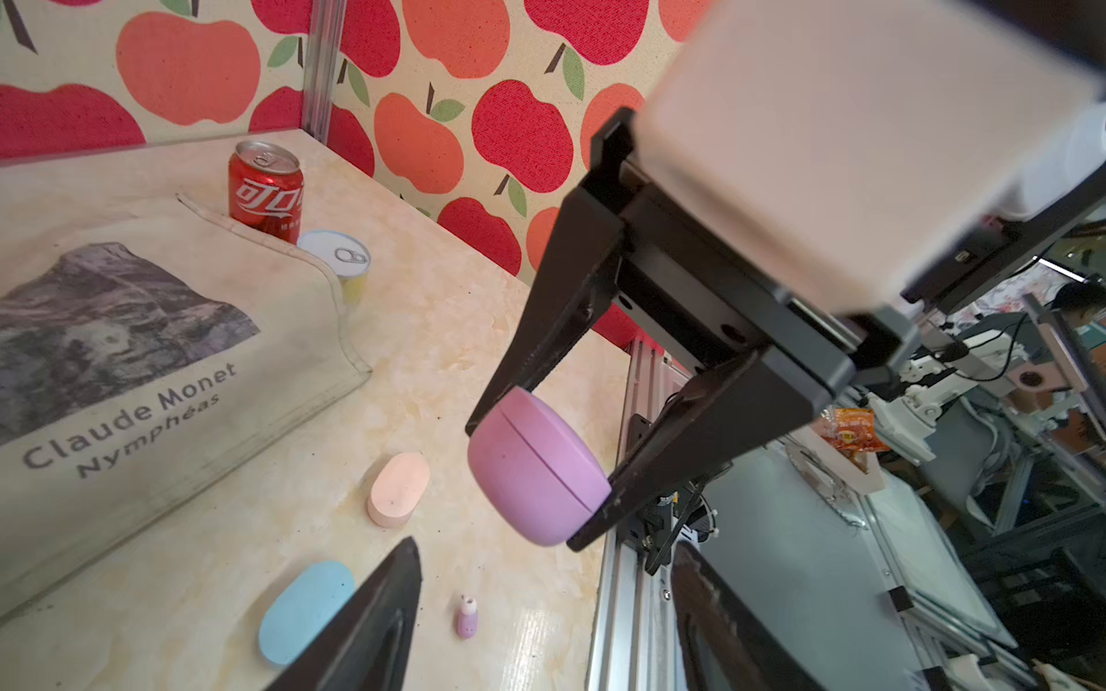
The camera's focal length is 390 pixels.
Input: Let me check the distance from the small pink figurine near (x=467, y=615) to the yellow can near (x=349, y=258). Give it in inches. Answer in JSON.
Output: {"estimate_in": 14.1}
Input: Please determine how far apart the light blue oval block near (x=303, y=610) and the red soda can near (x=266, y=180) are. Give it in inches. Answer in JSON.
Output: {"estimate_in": 14.3}
